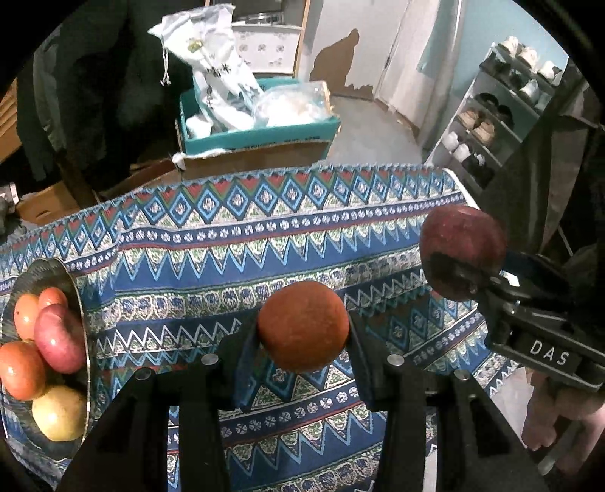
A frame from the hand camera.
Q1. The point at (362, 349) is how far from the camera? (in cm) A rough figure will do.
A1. About 9 centimeters

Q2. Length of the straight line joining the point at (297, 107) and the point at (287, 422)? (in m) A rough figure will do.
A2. About 0.57 meters

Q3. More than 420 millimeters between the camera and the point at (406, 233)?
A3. No

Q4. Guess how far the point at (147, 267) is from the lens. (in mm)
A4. About 201 millimeters

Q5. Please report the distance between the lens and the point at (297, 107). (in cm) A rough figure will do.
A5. About 46 centimeters

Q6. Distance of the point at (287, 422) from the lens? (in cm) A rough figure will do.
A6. About 17 centimeters

